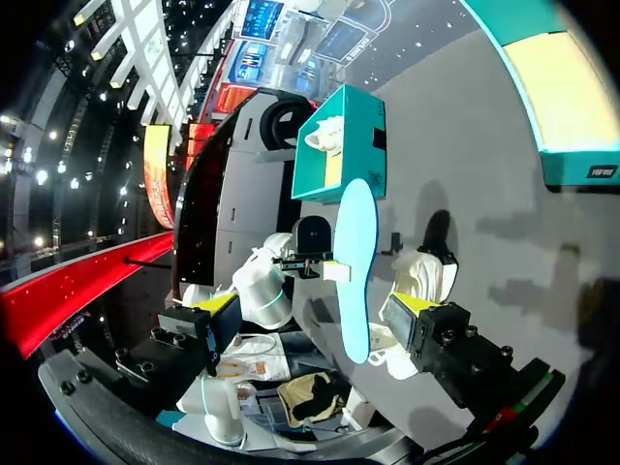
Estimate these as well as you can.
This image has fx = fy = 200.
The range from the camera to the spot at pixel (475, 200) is 28 cm.
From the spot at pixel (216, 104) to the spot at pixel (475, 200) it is 745 cm.
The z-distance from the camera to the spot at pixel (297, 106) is 278 cm.
